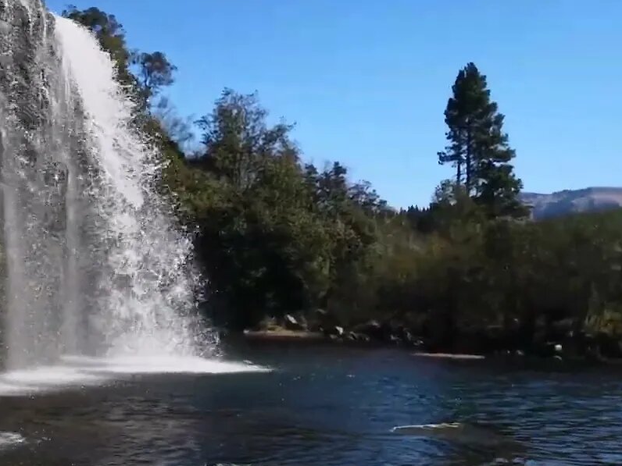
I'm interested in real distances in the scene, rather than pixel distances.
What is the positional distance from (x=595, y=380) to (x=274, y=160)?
27.6 metres

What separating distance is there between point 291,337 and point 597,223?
14827 millimetres

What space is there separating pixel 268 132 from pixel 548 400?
36.4 meters

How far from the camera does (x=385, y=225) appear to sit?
178ft

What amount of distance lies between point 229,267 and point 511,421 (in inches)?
1147

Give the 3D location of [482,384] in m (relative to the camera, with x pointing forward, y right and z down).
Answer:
(23.26, 4.31, 3.81)

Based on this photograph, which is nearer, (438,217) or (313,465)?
(313,465)

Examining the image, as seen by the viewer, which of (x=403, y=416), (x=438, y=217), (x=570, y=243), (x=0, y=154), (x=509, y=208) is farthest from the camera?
(x=509, y=208)

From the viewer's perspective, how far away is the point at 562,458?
1258 cm

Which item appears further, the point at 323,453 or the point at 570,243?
the point at 570,243

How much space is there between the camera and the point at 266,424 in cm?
1469

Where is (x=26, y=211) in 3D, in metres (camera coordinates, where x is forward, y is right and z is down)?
(24.80, -7.51, -0.58)

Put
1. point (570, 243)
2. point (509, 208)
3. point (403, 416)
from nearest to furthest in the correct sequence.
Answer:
point (403, 416) < point (570, 243) < point (509, 208)

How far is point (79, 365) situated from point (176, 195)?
18848 mm

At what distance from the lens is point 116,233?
28.8m

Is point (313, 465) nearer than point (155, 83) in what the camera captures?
Yes

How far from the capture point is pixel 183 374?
22.3 m

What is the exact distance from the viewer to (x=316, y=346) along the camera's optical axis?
1444 inches

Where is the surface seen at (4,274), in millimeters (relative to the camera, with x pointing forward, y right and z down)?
(22986, -7513, 1015)

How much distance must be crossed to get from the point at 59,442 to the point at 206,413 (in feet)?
12.2

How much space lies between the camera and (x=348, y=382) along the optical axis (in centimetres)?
2246

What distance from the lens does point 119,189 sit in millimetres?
28845

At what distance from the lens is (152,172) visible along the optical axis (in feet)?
105
